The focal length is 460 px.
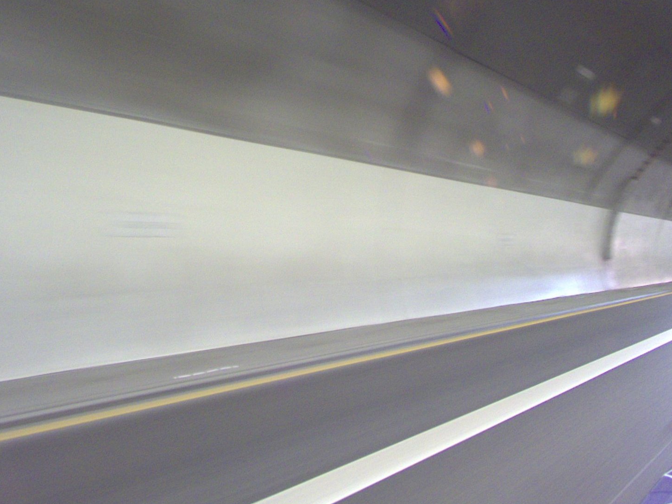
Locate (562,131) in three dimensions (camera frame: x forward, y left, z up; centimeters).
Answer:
(1259, -601, 310)

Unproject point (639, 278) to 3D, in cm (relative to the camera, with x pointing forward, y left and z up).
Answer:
(2033, -1283, -108)

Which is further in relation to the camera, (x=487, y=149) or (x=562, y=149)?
(x=562, y=149)

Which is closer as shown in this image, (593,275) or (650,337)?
(650,337)

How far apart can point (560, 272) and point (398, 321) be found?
8.47 metres

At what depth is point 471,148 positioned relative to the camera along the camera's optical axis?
10.6 meters

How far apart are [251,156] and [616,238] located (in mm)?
16610

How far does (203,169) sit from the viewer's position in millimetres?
6506

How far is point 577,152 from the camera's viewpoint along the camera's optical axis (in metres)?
13.8

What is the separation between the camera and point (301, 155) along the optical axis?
24.9 feet

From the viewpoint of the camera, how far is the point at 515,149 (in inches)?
462

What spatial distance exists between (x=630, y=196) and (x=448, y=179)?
12062 mm

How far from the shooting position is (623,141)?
15078 mm

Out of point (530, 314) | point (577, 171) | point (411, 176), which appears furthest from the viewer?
point (577, 171)

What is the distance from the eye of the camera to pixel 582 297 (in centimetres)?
1442

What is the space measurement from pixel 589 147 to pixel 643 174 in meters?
5.87

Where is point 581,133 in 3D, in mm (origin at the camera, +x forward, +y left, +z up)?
(13235, -6820, 3199)

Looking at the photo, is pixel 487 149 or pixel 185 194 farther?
pixel 487 149

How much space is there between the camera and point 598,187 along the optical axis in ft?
53.4

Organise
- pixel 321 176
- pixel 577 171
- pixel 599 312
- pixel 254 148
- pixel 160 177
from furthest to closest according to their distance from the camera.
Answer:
pixel 577 171 → pixel 599 312 → pixel 321 176 → pixel 254 148 → pixel 160 177

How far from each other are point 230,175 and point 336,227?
237 cm

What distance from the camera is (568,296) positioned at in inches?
575

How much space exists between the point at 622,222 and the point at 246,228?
692 inches
